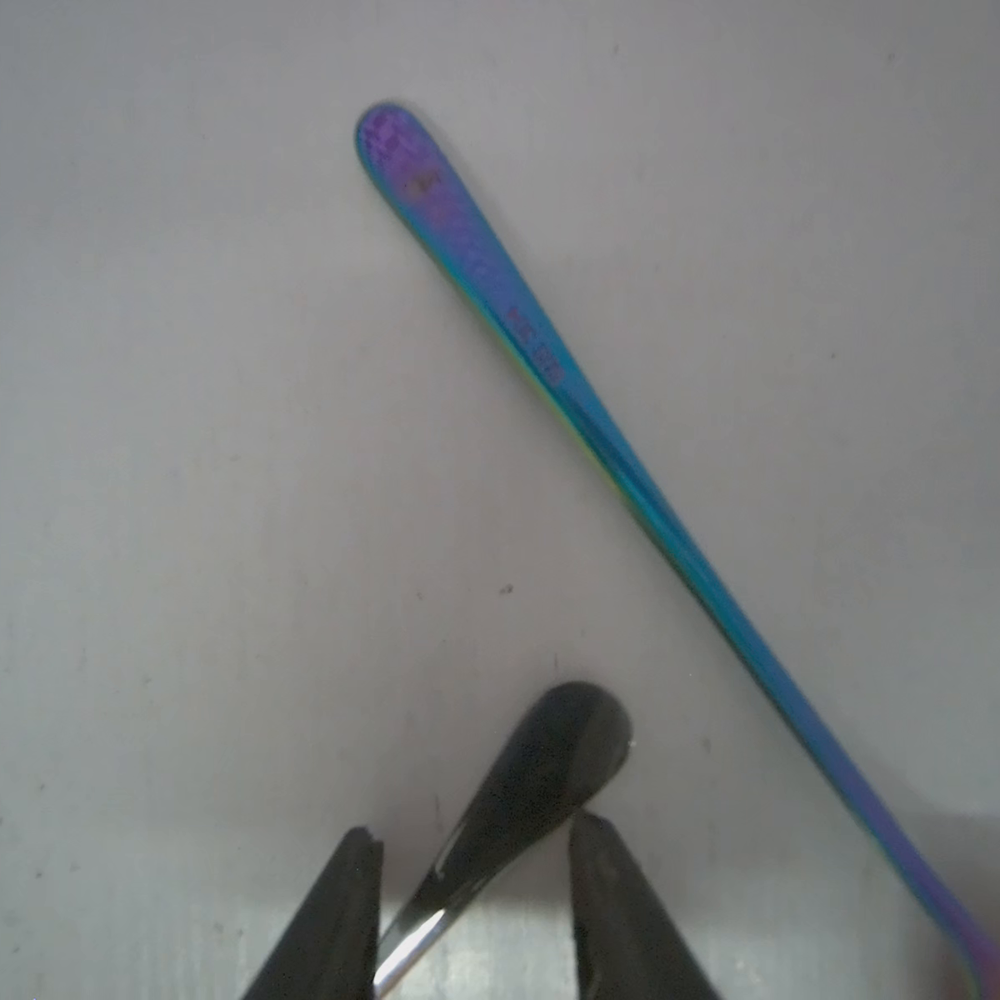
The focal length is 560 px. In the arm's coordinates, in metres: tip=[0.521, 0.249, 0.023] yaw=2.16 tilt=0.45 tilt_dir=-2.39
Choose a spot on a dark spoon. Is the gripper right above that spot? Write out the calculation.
Dark spoon: at (544, 760)
Going straight down, the gripper lands at: (445, 818)
Gap right in the picture ≈ 0.018 m
Gap up in the picture ≈ 0.012 m
Picture right, in the arm's axes = (cos(yaw), sin(yaw)) = (cos(2.16), sin(2.16)) = (-0.556, 0.831)
Picture up, in the arm's axes = (-sin(yaw), cos(yaw)) = (-0.831, -0.556)
Move = gap right × picture right + gap up × picture up = 0.018 × (-0.556, 0.831) + 0.012 × (-0.831, -0.556) = (-0.020, 0.008) m
Goal = tip + move = (0.521, 0.249) + (-0.020, 0.008) = (0.501, 0.257) m
Length of the move = √((-0.020)² + 0.008²) = 0.022 m
Lined up (within 0.02 m)? 0.022 ≥ 0.02, so no
